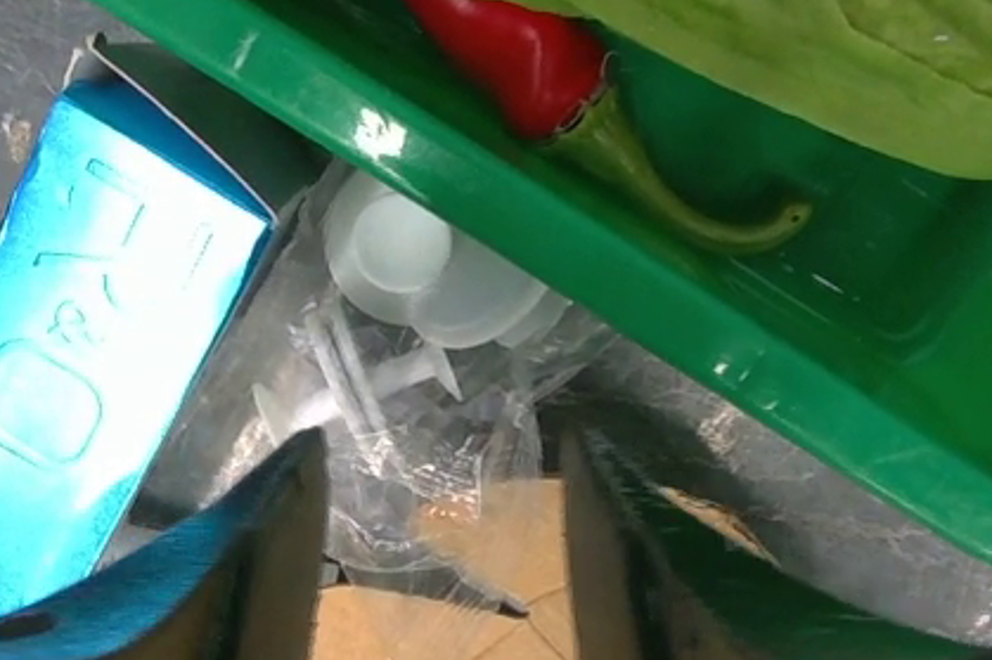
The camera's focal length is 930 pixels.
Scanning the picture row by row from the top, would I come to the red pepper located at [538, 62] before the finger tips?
Yes.

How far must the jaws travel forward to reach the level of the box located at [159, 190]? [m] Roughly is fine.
The axial distance from the jaws to the box located at [159, 190] is 0.03 m.

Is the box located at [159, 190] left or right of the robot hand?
Horizontally, the box located at [159, 190] is offset from the gripper to the left.

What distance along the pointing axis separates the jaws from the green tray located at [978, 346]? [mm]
The forward distance from the fingertips along the approach axis to the green tray located at [978, 346] is 26 mm.

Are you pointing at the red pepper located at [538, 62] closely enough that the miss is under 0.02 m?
No.

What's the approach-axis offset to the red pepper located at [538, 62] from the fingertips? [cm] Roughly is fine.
The along-axis distance from the fingertips to the red pepper located at [538, 62] works out to 6 cm.

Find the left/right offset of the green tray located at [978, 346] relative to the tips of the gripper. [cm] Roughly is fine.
Seen from the wrist camera, the green tray located at [978, 346] is offset from the fingertips by 10 cm right.

